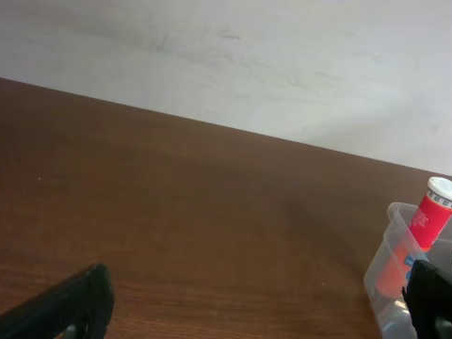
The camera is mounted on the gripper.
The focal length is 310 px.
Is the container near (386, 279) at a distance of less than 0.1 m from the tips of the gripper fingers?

no

